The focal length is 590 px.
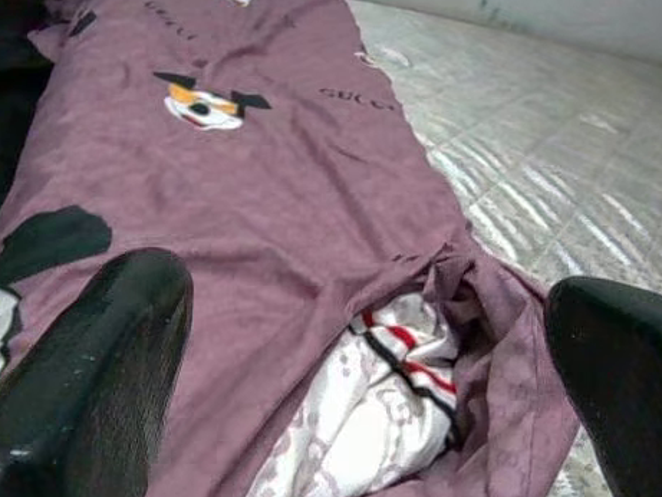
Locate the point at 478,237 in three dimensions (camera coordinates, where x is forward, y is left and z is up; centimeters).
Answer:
(61.0, -15.5, 1.1)

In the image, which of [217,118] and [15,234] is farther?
[217,118]

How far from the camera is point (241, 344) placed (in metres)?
0.37

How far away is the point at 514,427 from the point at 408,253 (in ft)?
0.75

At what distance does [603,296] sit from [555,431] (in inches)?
9.17

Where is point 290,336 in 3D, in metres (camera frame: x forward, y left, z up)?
(0.312, 0.021, -0.047)

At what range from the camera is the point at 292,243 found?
1.562 ft

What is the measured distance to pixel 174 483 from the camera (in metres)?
0.24

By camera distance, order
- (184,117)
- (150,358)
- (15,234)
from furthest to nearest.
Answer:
(184,117), (15,234), (150,358)

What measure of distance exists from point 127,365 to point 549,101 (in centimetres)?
111.5

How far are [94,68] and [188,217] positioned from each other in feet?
1.08

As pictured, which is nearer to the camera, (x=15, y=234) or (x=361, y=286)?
(x=361, y=286)

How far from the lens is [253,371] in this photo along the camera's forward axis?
0.957 ft

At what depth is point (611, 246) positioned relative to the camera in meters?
0.66

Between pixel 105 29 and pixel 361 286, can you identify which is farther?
pixel 105 29

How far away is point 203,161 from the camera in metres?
0.57

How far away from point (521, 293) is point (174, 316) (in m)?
0.28

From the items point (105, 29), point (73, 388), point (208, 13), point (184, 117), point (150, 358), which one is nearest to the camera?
point (73, 388)

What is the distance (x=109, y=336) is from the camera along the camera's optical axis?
0.07 metres

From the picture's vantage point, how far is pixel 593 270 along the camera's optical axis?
23.98 inches

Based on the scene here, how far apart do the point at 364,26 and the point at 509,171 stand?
21.92 inches

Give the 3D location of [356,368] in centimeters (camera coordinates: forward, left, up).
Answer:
(33.8, -1.5, -7.0)

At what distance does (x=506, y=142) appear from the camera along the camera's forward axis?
84.4 cm
